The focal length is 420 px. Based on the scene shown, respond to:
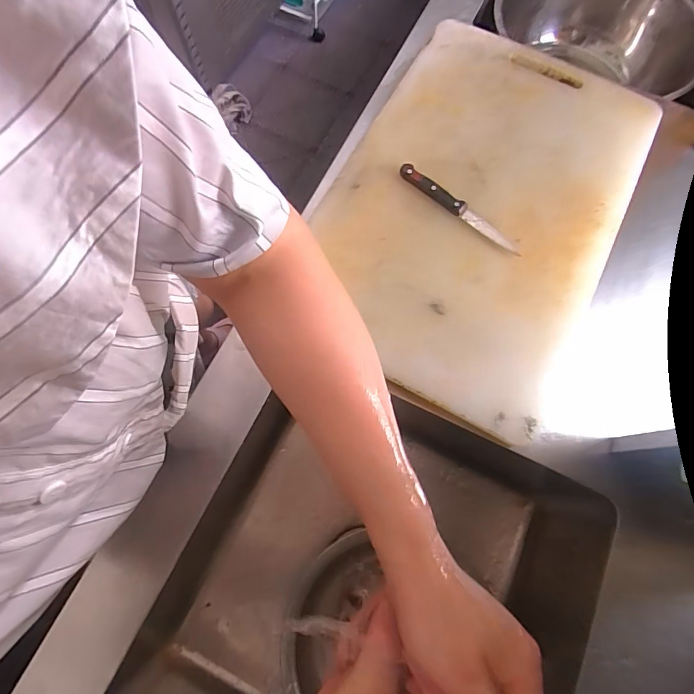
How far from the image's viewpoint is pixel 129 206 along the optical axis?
0.394ft

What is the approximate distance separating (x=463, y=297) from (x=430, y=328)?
0.180 feet

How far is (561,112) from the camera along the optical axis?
1.894 ft

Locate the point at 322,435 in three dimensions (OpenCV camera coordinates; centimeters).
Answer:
(-1.5, 5.4, 25.7)

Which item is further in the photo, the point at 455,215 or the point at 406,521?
the point at 455,215

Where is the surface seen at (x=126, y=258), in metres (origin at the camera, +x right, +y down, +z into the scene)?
(-0.066, -0.027, 0.126)

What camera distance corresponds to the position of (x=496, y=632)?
8.43 inches

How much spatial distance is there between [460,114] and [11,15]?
1.948ft

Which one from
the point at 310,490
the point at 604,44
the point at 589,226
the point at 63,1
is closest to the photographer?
the point at 63,1

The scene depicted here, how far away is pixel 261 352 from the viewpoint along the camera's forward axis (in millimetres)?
265

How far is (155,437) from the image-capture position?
294mm

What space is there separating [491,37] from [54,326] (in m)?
0.720

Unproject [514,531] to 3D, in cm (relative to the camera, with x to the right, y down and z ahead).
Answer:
(24.8, 27.2, 61.8)

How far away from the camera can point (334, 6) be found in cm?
168.8

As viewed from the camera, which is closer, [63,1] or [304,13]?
[63,1]

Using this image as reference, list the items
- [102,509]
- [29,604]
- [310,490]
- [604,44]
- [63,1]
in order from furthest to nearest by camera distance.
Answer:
[604,44], [310,490], [102,509], [29,604], [63,1]

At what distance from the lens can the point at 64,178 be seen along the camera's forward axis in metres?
0.112

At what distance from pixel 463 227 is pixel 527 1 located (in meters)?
0.709

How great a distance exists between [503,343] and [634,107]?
15.97 inches

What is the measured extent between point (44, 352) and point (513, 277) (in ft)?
1.561

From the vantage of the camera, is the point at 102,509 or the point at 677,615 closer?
the point at 102,509

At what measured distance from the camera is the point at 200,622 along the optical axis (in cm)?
57.4

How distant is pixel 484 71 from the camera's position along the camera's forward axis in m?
0.597
